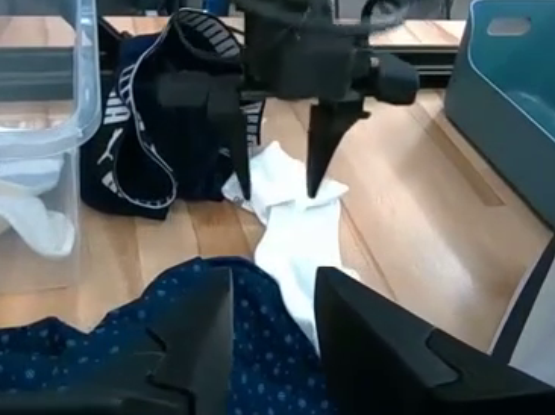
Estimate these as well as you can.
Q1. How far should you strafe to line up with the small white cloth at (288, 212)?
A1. right 0.033 metres

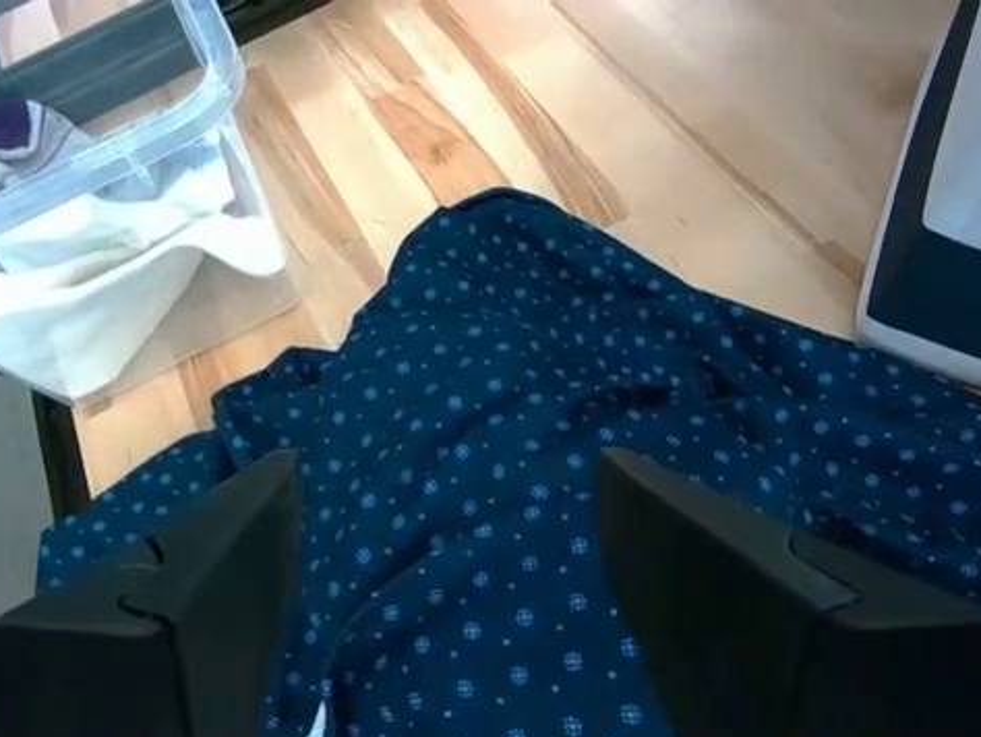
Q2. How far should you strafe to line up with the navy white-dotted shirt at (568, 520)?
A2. right 0.039 metres

